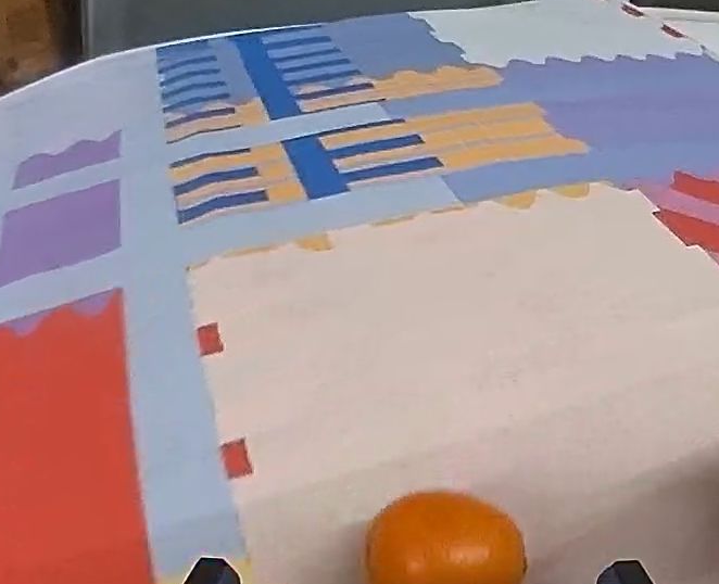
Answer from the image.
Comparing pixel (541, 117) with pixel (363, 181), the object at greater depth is pixel (541, 117).
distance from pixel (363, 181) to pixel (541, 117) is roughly 4.4 inches
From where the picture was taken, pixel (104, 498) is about 6.7 inches away.
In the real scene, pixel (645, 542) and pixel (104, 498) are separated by 5.8 inches, point to point.
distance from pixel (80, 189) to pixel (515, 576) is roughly 10.5 inches
